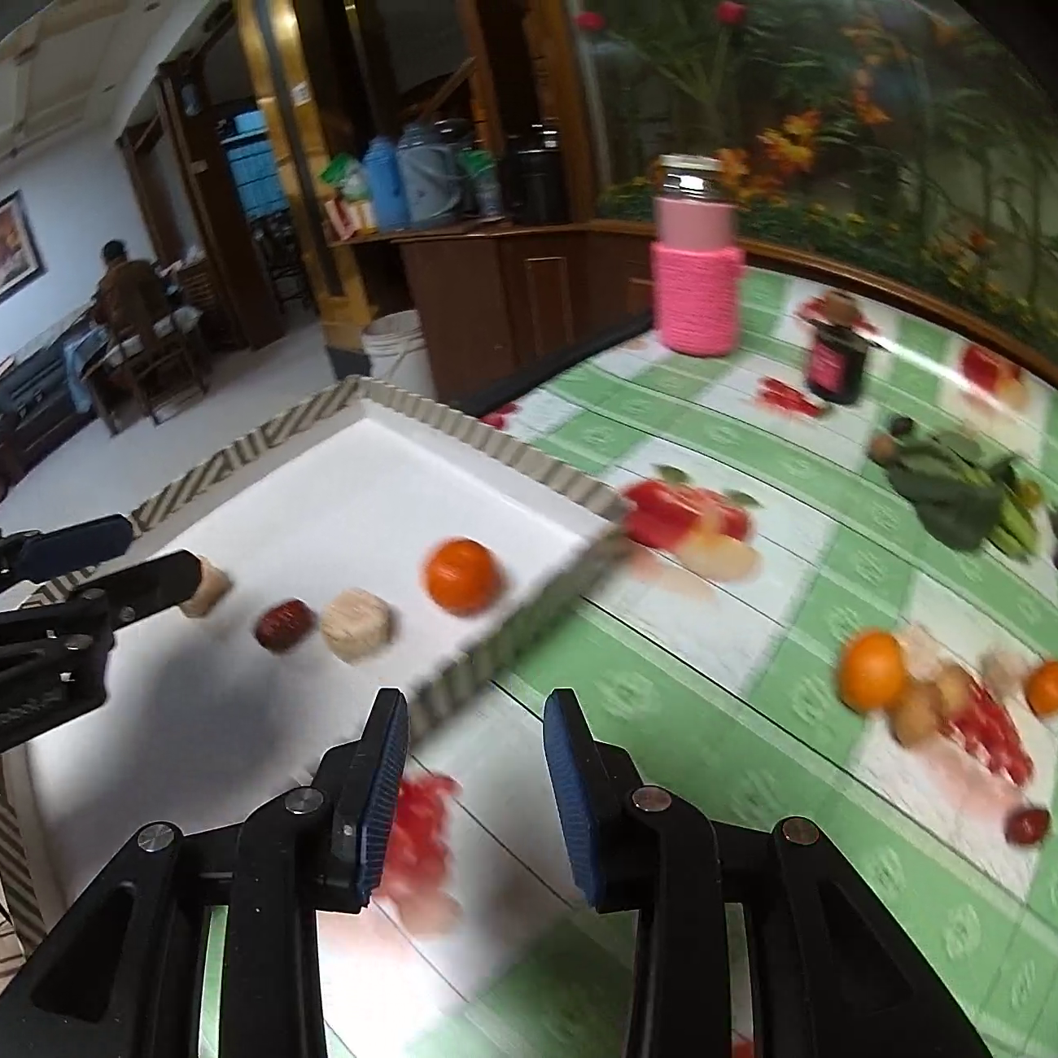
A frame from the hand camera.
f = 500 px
Express, in the camera's frame, the shift needed to bring the pale crumbly puck at (x=356, y=618) to the location of the red date at (x=289, y=622): left/right, up/down, forward/back.

Left 3.4 centimeters, down 0.3 centimeters, forward 1.0 centimeters

Which horizontal direction does the orange at (x=461, y=574) take toward the red date in this image, right or left?

Left

Does the pale crumbly puck have a width above 2 centimeters?

Yes

Does the orange at (x=461, y=574) measure more than 7.1 centimeters in width?

No

